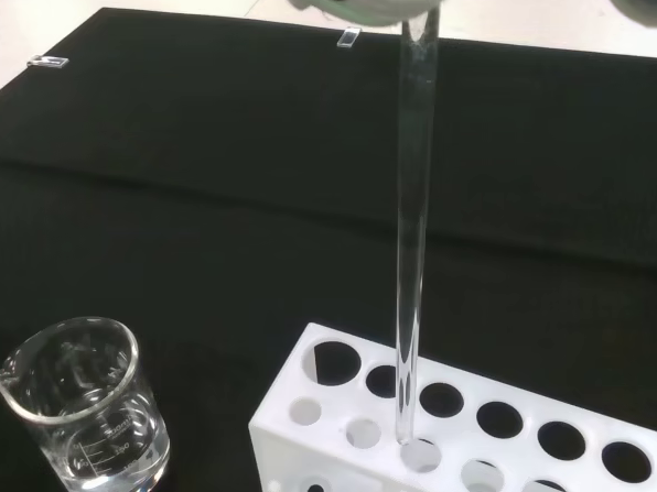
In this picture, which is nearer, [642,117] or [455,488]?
[455,488]

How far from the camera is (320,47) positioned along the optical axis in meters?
0.800

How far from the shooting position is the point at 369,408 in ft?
1.086

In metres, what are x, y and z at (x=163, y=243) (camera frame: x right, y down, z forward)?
(-0.137, -0.002, 0.558)

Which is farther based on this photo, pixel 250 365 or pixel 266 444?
pixel 250 365

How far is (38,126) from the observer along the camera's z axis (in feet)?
2.298

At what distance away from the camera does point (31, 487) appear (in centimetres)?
40.4

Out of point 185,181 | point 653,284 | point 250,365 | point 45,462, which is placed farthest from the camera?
point 185,181

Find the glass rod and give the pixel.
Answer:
(412,246)

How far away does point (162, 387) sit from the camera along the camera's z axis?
453 mm

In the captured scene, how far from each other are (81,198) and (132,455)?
30.6cm

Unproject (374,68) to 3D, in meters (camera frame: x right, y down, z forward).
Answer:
(0.051, -0.199, 0.756)

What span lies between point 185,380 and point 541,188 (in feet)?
1.118

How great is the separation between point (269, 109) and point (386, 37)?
0.198 metres

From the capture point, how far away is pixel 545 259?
20.64 inches

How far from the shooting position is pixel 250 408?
0.437 meters

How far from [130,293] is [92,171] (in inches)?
6.90

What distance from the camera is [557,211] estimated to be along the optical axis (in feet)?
1.852
